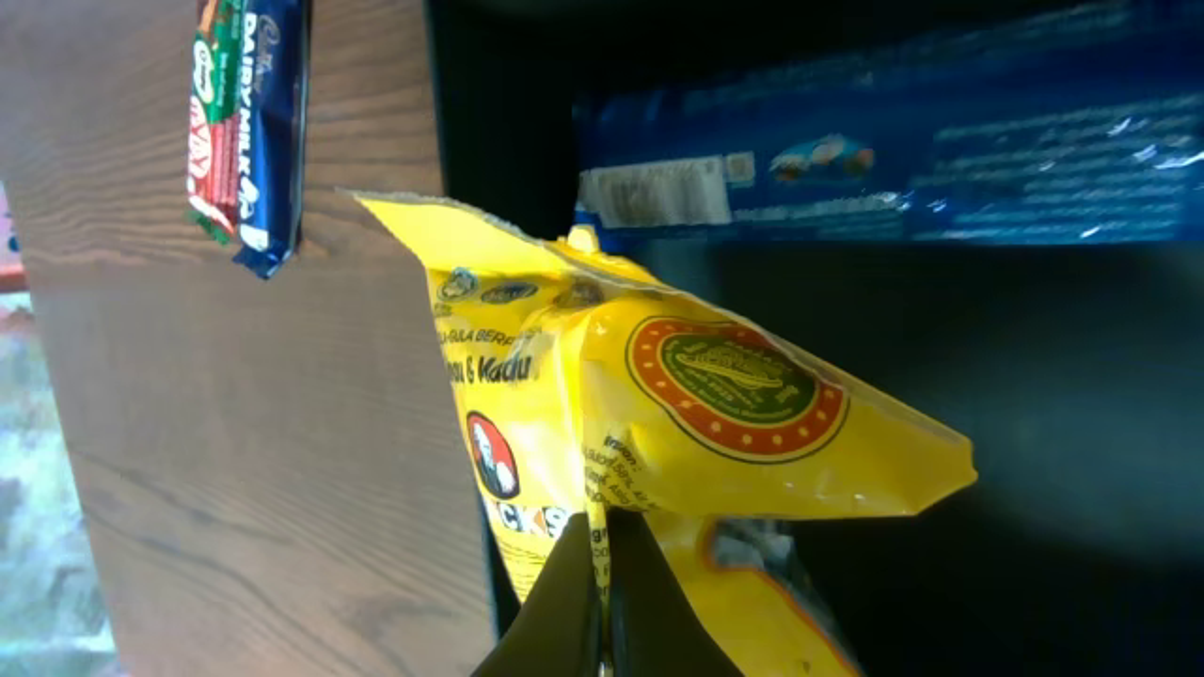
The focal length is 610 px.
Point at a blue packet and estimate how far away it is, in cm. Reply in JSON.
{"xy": [1001, 134], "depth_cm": 11.4}
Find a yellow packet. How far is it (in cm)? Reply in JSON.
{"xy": [642, 405], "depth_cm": 9.0}
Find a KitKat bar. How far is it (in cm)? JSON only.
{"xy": [215, 147], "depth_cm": 31.6}
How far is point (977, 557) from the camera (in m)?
0.165
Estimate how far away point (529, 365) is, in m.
0.098
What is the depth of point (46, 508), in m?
0.827
